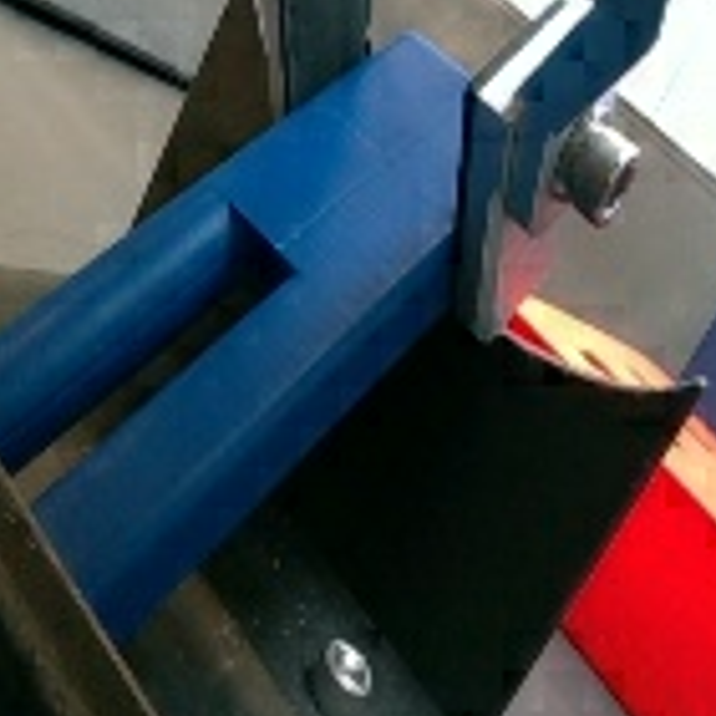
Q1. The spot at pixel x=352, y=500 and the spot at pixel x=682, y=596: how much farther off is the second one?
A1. 6.0 cm

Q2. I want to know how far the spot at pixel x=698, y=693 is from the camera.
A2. 22.2 cm

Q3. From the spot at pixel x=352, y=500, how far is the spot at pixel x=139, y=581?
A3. 7.0 cm

